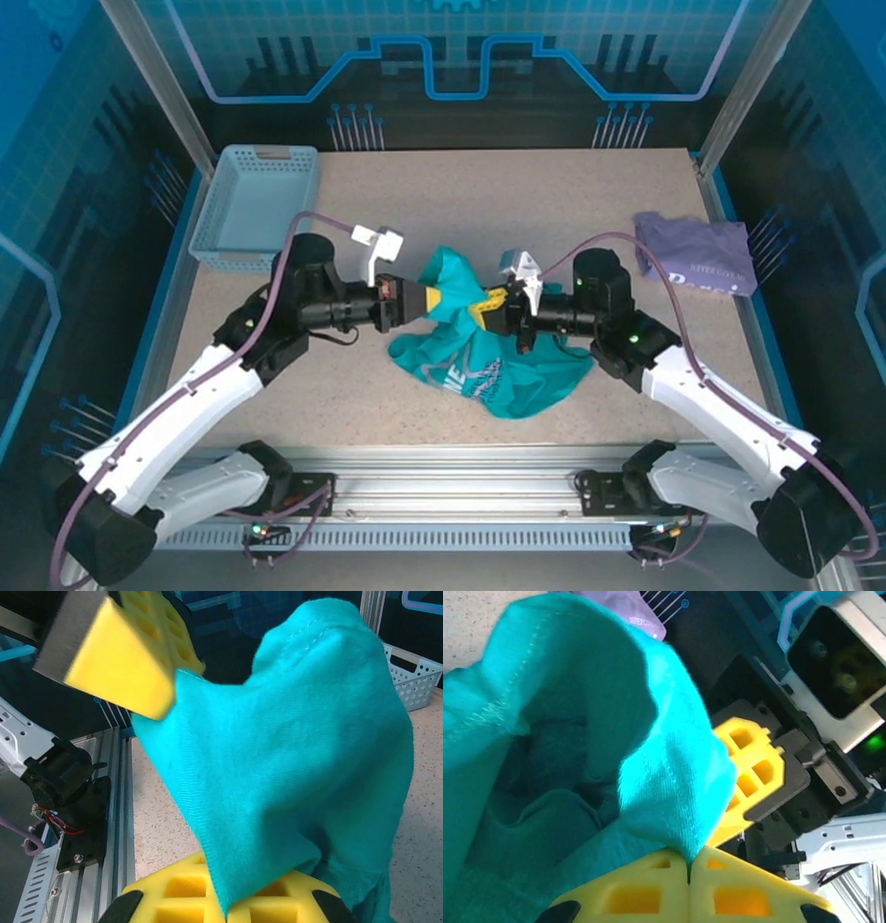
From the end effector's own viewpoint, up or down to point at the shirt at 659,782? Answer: In the picture, up.
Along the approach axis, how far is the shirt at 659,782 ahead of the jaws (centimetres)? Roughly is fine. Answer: 1 centimetre or so.
